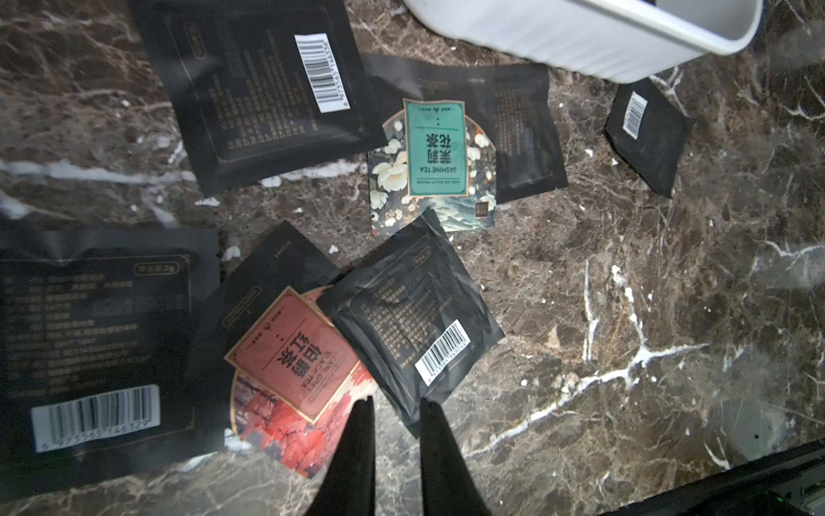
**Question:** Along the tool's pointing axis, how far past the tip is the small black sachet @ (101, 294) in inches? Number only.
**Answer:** 1.1

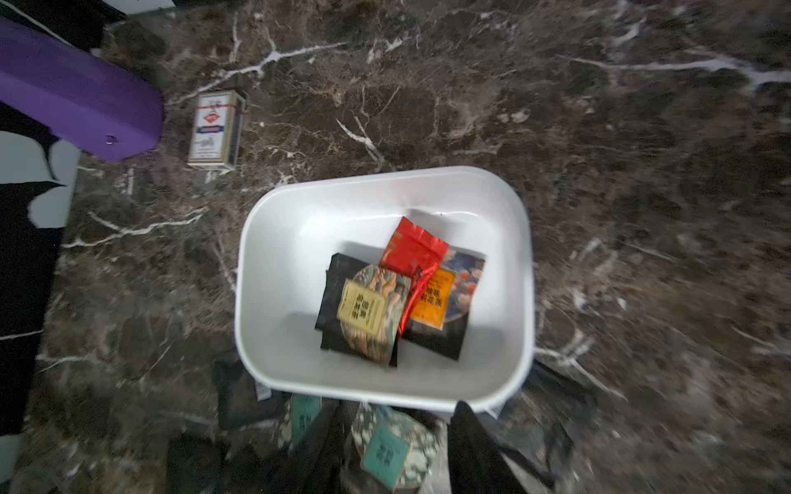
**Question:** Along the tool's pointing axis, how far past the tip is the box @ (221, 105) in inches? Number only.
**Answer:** 12.3

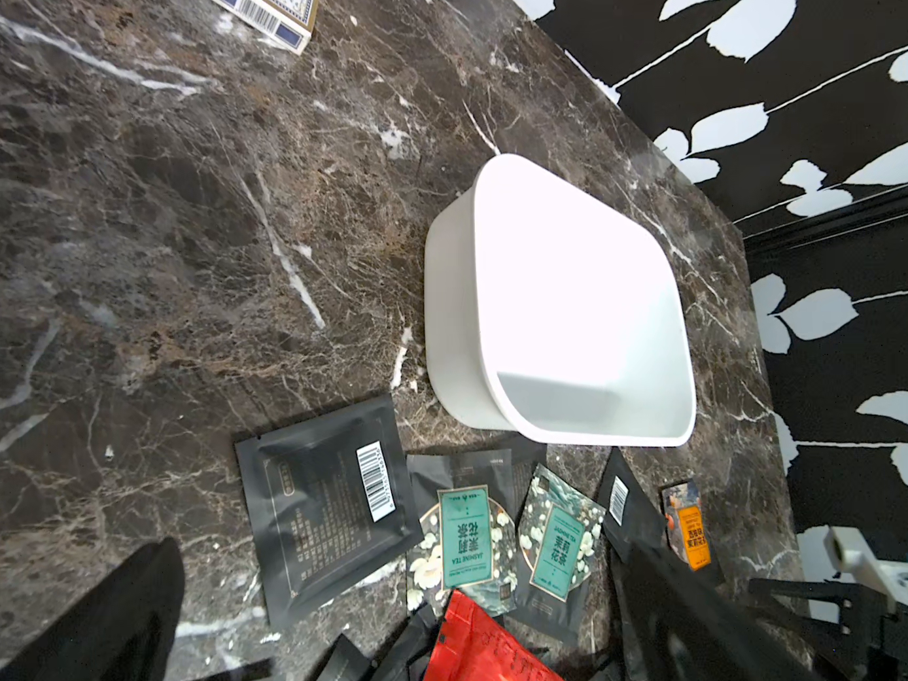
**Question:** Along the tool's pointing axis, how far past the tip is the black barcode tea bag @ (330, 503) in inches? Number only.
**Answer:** 3.6

